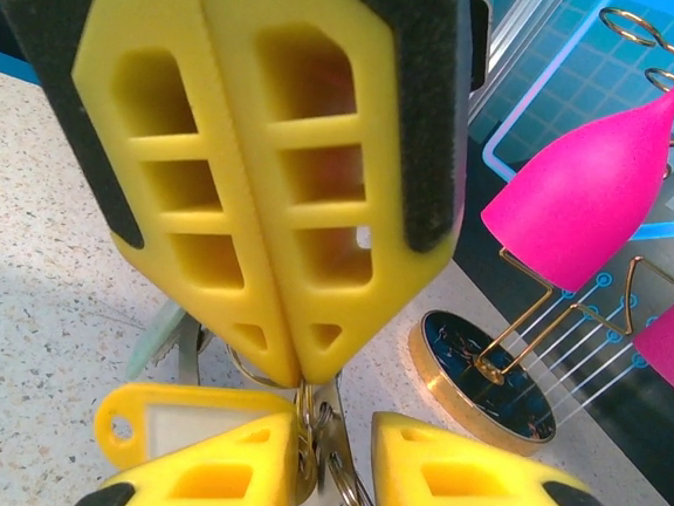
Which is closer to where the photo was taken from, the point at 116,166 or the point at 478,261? That's the point at 116,166.
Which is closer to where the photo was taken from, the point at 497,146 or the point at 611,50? That's the point at 611,50.
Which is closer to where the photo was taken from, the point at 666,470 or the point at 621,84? That's the point at 666,470.
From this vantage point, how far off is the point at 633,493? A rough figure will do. Roughly 444 mm.
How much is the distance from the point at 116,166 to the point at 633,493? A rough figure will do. 557 mm
